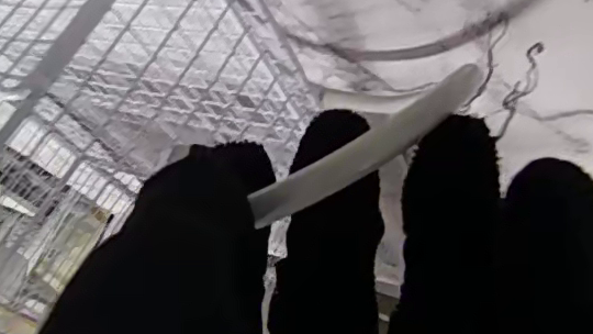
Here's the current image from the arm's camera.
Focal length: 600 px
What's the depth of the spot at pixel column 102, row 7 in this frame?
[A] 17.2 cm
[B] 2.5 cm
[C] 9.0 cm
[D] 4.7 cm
[A] 17.2 cm
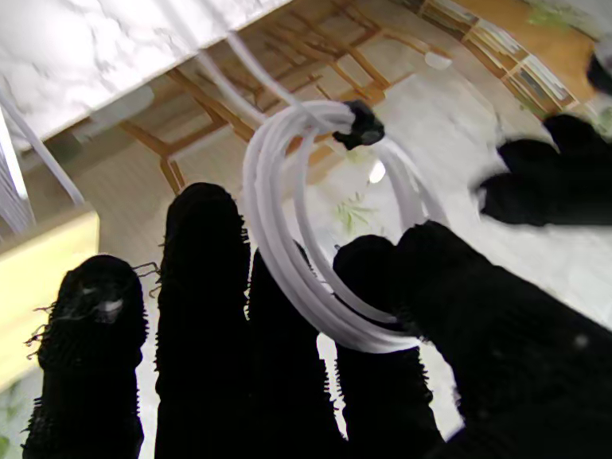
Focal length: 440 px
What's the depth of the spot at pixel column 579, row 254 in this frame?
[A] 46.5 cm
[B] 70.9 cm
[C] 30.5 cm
[B] 70.9 cm
